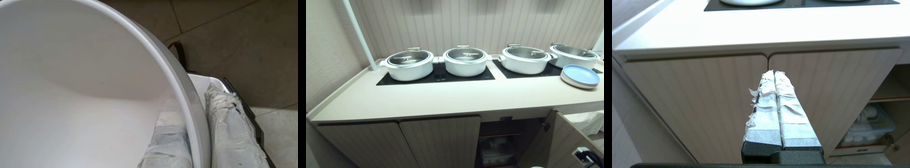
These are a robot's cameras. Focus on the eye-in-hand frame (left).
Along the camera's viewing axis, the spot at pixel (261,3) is 98 centimetres out.
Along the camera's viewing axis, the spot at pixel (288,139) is 94 centimetres out.
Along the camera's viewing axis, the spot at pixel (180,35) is 109 centimetres out.
